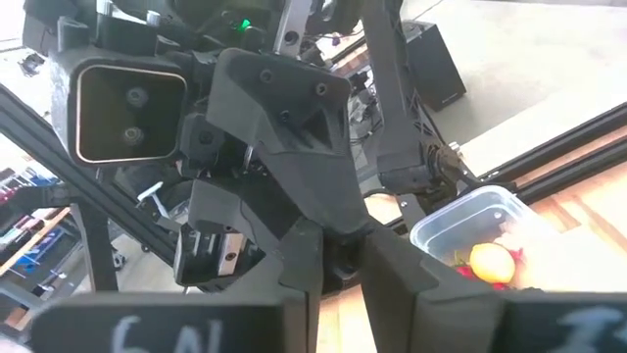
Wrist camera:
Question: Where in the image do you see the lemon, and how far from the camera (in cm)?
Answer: [490, 262], 35.4 cm

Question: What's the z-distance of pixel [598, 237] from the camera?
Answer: Relative to the camera, pixel [598, 237] sits at a depth of 34.2 cm.

